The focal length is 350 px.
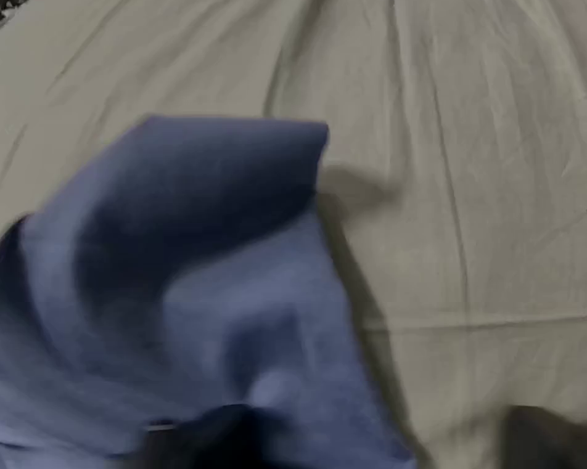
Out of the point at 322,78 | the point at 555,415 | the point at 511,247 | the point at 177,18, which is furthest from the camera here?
the point at 177,18

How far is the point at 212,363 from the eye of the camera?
0.11 metres

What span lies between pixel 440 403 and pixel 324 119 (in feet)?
0.36

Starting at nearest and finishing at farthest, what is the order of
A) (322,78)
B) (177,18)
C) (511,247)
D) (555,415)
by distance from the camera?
1. (555,415)
2. (511,247)
3. (322,78)
4. (177,18)

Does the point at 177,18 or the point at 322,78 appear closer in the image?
the point at 322,78

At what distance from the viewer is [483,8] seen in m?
0.16

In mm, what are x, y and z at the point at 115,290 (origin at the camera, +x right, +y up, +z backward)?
(-65, -18, -117)

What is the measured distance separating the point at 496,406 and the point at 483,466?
0.059 feet

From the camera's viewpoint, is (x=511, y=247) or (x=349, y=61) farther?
(x=349, y=61)

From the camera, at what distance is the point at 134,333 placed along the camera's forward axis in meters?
0.12

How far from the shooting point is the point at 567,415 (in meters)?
0.07

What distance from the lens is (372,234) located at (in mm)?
110

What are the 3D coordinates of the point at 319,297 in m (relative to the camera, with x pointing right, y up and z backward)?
(0.007, -0.019, -0.102)

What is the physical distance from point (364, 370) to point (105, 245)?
0.10 metres

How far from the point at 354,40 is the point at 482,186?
0.331 feet

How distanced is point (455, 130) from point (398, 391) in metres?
0.10

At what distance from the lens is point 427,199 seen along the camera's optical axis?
0.364 ft

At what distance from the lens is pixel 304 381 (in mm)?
95

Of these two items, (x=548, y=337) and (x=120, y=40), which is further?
(x=120, y=40)

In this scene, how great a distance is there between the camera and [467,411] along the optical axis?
0.08m

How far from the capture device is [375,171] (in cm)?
12.0

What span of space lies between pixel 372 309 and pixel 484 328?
34 mm

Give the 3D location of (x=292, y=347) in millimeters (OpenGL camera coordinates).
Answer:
(-1, -33, -100)
